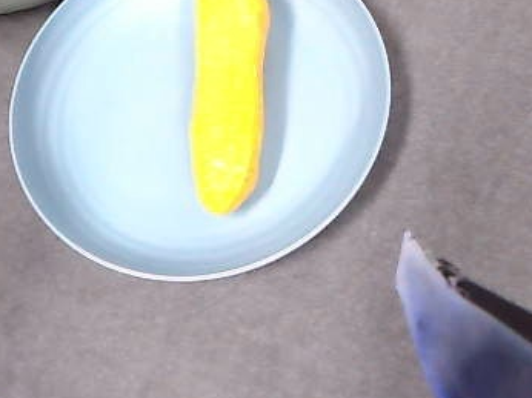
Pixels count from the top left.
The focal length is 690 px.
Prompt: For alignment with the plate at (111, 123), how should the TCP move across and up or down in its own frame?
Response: Shift 3.0 cm to the left and 6.0 cm down.

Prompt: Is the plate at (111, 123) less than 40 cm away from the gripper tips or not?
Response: Yep

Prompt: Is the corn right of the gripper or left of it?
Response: Right, I think.

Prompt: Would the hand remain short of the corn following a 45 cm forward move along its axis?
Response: Nope

